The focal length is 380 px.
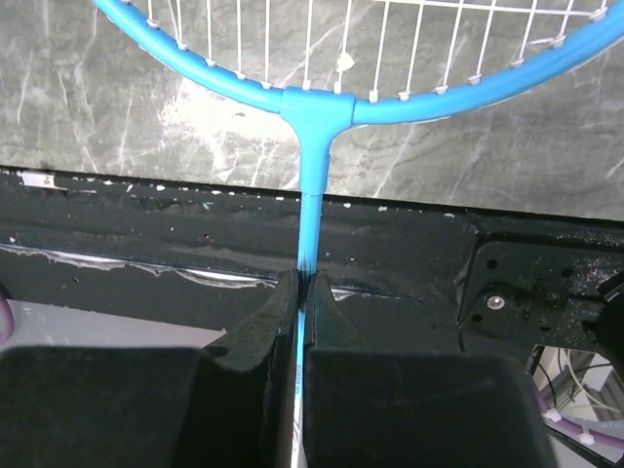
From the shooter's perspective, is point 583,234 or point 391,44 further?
point 583,234

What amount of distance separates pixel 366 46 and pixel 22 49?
7.90 inches

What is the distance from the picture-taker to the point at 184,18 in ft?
0.646

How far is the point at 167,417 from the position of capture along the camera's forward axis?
0.101 feet

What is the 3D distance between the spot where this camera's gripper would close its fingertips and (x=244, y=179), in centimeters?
10.7

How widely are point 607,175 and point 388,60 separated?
0.414 ft

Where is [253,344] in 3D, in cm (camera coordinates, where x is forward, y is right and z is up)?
(7.8, -1.3, -2.3)

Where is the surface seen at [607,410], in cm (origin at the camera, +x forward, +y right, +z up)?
(26.0, 19.7, -12.2)

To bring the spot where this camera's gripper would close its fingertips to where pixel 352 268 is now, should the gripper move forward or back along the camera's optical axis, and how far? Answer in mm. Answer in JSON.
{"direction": "forward", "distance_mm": 97}

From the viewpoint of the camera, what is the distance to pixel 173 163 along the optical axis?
0.239 metres

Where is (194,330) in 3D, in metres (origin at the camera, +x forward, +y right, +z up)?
(0.302, -0.099, -0.077)

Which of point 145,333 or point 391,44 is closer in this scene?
point 391,44

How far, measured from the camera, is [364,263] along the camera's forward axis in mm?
243

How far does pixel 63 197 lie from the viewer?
0.267 m

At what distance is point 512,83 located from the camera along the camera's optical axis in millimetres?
95

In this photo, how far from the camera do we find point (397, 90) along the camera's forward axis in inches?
7.63

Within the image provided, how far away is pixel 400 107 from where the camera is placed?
103 mm

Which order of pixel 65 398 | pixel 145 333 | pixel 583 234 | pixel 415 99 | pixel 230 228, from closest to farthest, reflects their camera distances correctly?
1. pixel 65 398
2. pixel 415 99
3. pixel 583 234
4. pixel 230 228
5. pixel 145 333

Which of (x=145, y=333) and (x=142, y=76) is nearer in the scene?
(x=142, y=76)

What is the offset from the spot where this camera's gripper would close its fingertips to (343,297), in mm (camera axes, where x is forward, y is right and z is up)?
(106, 21, -25)

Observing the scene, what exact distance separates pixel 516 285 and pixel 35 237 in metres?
0.339

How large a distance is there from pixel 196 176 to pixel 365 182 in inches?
4.15

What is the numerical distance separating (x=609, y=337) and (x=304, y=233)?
181 mm

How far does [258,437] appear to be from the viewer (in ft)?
0.202

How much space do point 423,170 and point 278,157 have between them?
0.272 feet

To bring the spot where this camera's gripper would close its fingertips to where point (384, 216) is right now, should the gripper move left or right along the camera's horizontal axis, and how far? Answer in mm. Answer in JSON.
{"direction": "right", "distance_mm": 44}

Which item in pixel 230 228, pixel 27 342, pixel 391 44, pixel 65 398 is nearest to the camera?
pixel 65 398
